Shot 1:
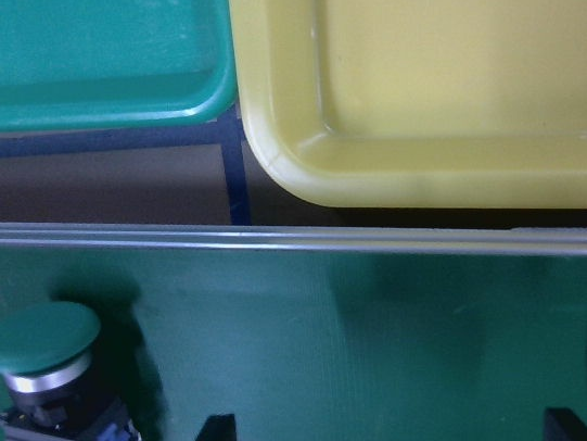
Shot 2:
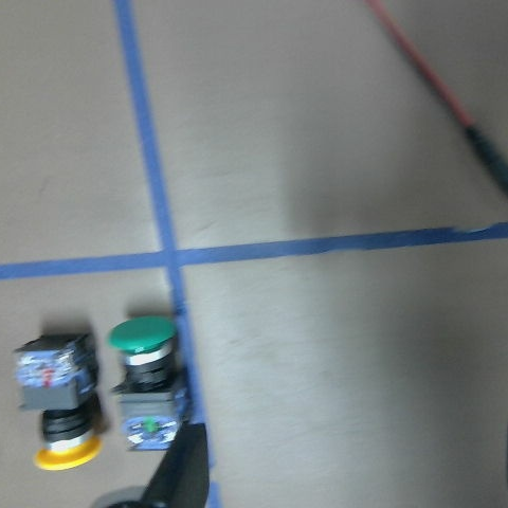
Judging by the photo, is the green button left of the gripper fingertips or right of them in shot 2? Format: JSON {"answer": "left"}
